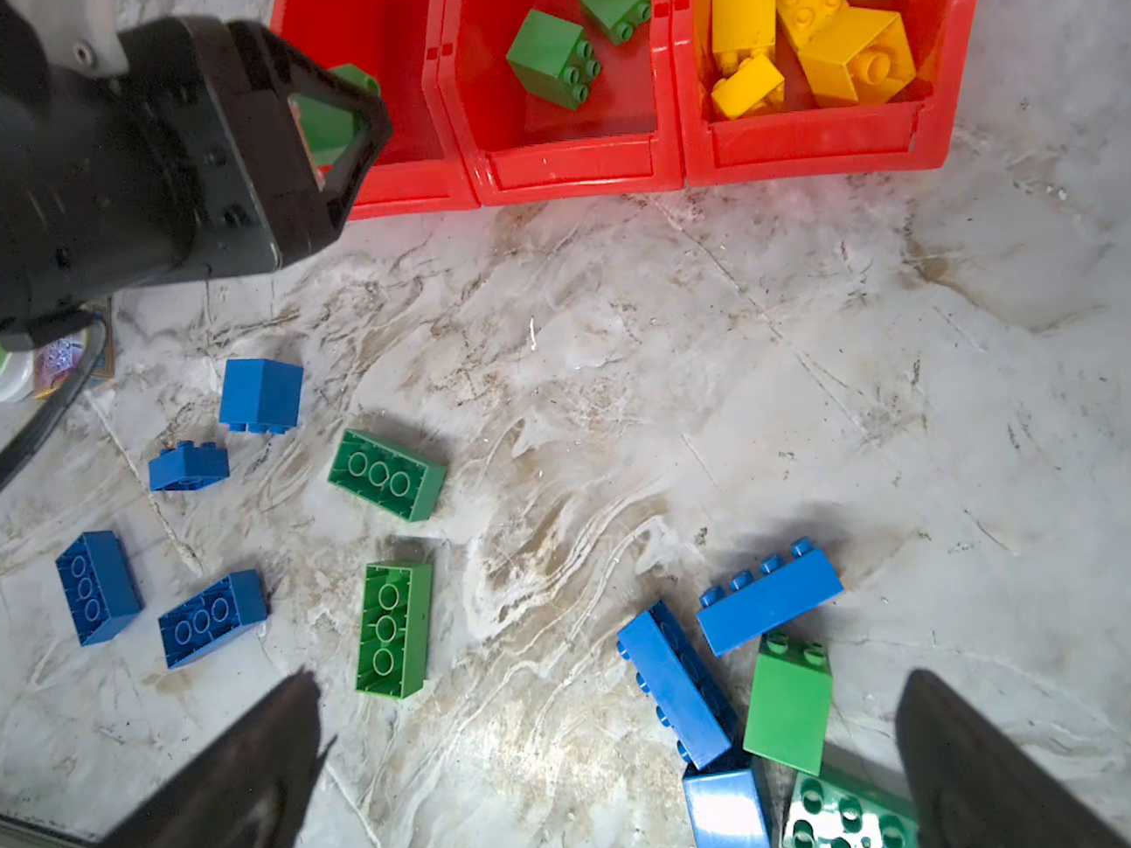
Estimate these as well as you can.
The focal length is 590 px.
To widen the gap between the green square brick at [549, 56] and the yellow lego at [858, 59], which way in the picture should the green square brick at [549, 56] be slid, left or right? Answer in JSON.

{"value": "left"}

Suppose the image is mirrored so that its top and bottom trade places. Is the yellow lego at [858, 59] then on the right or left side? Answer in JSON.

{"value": "right"}

